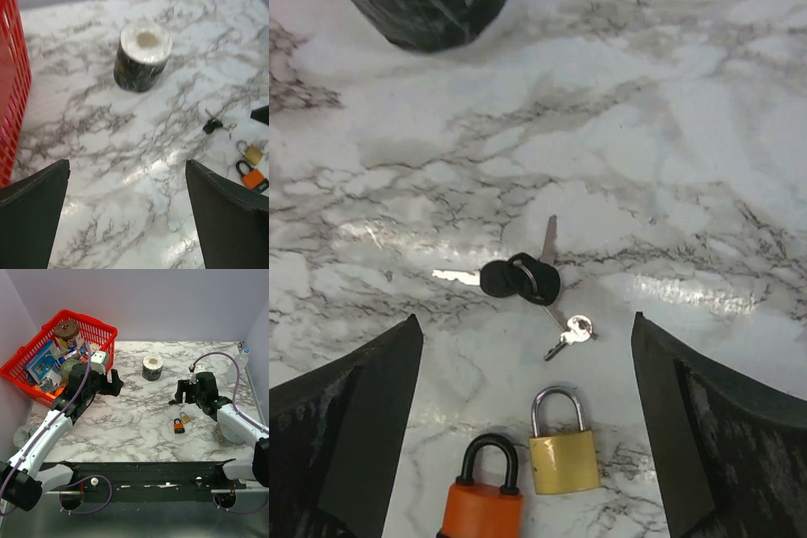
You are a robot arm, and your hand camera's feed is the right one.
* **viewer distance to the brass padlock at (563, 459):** 24 centimetres
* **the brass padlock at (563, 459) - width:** 4 centimetres
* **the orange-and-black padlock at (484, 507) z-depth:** 24 centimetres
